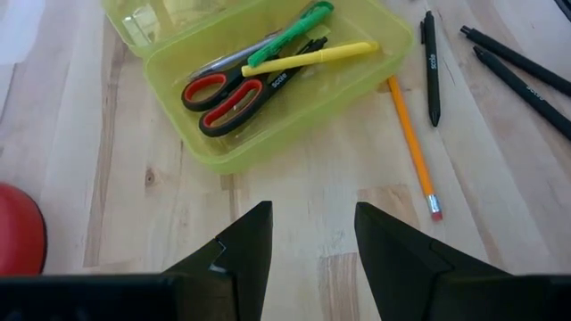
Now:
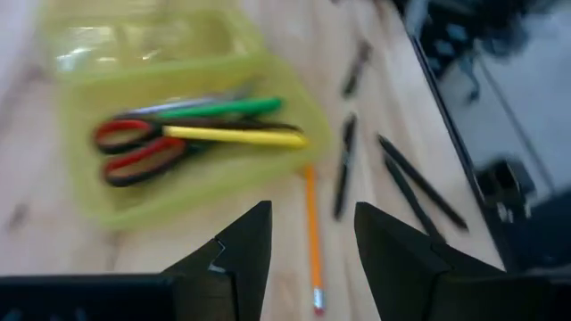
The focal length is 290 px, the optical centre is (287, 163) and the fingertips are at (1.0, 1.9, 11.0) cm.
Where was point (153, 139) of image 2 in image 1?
[237, 87]
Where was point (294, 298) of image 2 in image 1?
[408, 208]
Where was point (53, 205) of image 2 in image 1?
[172, 163]
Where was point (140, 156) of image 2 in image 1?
[231, 104]
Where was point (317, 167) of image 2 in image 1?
[400, 79]
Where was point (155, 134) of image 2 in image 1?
[237, 82]
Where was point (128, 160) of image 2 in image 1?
[222, 111]
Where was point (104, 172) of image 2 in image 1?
[204, 126]
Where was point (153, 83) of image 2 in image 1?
[220, 33]
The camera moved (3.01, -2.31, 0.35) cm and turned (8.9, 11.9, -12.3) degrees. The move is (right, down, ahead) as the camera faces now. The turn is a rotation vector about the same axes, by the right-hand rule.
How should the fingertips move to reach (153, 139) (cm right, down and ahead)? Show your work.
Same point in image 1: (237, 87)
Lens distortion: small
With the camera's turn undone = (237, 87) rotated by (-8.9, -11.9, 12.3) degrees = (188, 115)
Disparity in x = 188 - 153 = 35 px
Pixels from centre = 188 - 287 = -99 px
Depth = (focal length * move right - pixels from centre * move ahead) / disparity = (290 * 3.01 - (-99) * 0.35) / 35 = (872.9 - (-34.65)) / 35 = 907.55 / 35 = 25.9 cm
Right of the camera = (x - centre x) * depth / focal length = (153 - 287) * 25.9 / 290 = -12.0 cm
Down from the camera = (y - centre y) * depth / focal length = (139 - 163) * 25.9 / 290 = -2.1 cm
From the fingertips = (right, down, depth) - fingertips = (-12.0, -2.1, 25.9) - (1.0, 1.9, 11.0) = (-13.0, -4.0, 14.9) cm
Between the fingers? no
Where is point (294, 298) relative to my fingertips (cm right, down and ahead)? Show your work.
Same point in image 1: (408, 208)
Lens distortion: small
With the camera's turn undone = (408, 208) rotated by (-8.9, -11.9, 12.3) degrees = (329, 270)
Disparity in x = 329 - 294 = 35 px
Pixels from centre = 329 - 287 = 42 px
Depth = (focal length * move right - pixels from centre * move ahead) / disparity = (290 * 3.01 - 42 * 0.35) / 35 = (872.9 - 14.7) / 35 = 858.2 / 35 = 24.5 cm
Right of the camera = (x - centre x) * depth / focal length = (294 - 287) * 24.5 / 290 = 0.6 cm
Down from the camera = (y - centre y) * depth / focal length = (298 - 163) * 24.5 / 290 = 11.4 cm
From the fingertips = (right, down, depth) - fingertips = (0.6, 11.4, 24.5) - (1.0, 1.9, 11.0) = (-0.4, 9.5, 13.5) cm
Between the fingers? no
